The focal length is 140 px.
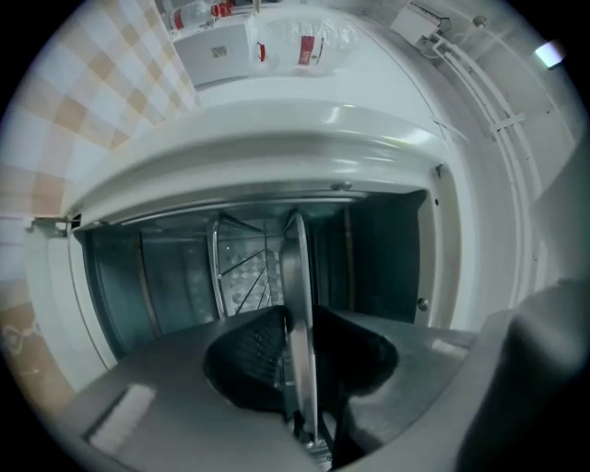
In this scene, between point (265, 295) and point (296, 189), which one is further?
point (265, 295)

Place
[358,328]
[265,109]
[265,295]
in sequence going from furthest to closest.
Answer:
[265,295]
[358,328]
[265,109]

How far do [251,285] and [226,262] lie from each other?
0.07 metres

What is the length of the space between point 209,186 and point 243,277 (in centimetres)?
25.5

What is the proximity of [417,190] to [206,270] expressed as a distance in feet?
0.87

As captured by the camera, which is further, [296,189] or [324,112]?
[296,189]

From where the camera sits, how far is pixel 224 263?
0.856 ft

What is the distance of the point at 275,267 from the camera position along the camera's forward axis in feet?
0.92

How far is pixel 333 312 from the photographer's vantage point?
7.5 centimetres

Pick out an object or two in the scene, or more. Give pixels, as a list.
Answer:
- baking tray (298, 303)
- wire rack (244, 272)

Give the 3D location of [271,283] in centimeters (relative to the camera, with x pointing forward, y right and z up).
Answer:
(27.9, -5.0, -9.7)

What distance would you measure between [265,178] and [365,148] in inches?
1.53

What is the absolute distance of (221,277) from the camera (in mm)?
260

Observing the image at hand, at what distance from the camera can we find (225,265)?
10.29 inches

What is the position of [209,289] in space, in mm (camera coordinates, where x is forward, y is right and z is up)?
(204, -144, -87)

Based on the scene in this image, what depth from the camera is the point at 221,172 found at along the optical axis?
0.04 meters

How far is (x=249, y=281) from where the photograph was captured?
0.27 meters

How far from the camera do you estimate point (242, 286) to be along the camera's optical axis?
0.27m
